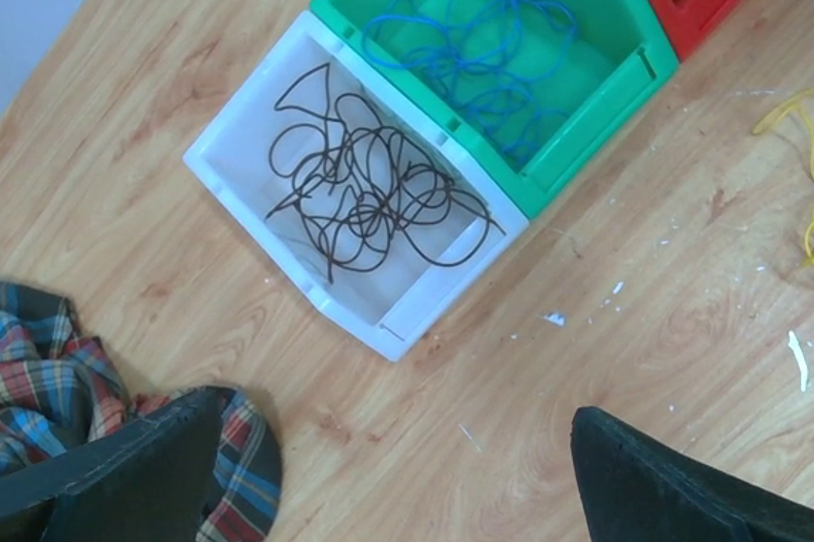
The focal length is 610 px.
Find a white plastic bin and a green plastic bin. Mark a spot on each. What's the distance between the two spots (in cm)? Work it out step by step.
White plastic bin: pixel (404, 302), depth ≈ 37.1 cm
Green plastic bin: pixel (621, 61), depth ≈ 37.1 cm
Offset in the image plane ≈ 19.8 cm
Depth offset = 37.1 − 37.1 = 0.0 cm
Distance = √(offset in the image plane² + depth offset²) = √(19.8² + 0.0²) = 19.8 cm
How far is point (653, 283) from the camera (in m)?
0.37
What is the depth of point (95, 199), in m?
0.50
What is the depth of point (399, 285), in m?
0.42
